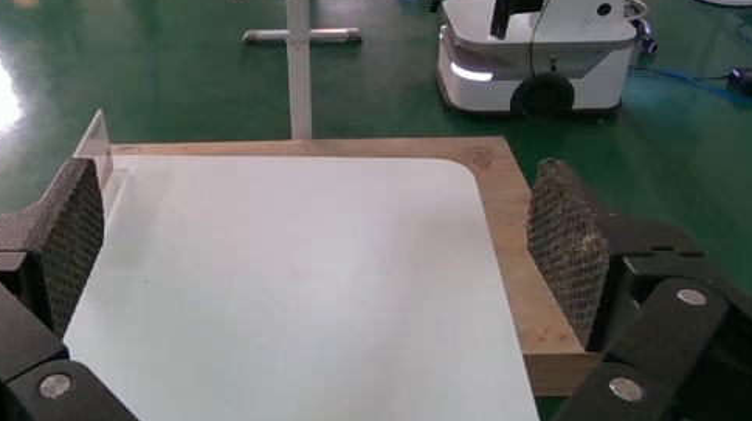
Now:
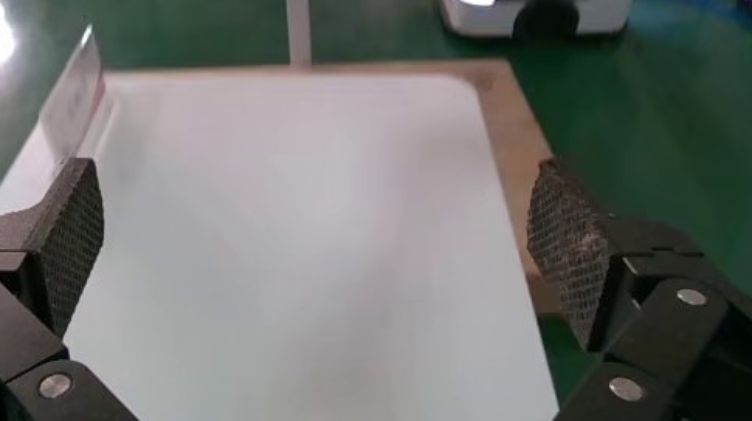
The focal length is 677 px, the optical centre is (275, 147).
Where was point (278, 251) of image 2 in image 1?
[281, 331]
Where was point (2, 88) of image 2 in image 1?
[7, 157]
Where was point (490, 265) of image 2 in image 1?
[492, 347]
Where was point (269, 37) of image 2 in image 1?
[271, 112]
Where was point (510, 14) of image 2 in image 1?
[507, 91]
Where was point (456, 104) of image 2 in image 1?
[455, 182]
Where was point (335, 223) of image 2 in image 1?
[338, 303]
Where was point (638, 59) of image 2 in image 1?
[633, 135]
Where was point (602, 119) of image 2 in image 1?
[600, 195]
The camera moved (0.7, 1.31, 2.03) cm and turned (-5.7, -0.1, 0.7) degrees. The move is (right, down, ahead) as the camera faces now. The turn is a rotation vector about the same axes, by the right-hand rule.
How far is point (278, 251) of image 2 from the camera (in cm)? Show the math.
Same point in image 1: (281, 331)
Lens distortion: small
Corrected for the turn = (281, 331) rotated by (5.7, 0.1, -0.7) degrees = (284, 260)
Parallax in y = 260 - 251 = 9 px, too small to triangulate
Depth: about 68.7 cm
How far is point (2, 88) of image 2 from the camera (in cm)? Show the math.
Same point in image 1: (7, 157)
Lens distortion: small
Corrected for the turn = (7, 157) rotated by (5.7, 0.1, -0.7) degrees = (7, 93)
Parallax in x = 7 - 2 = 5 px, too small to triangulate
Depth: about 237.1 cm
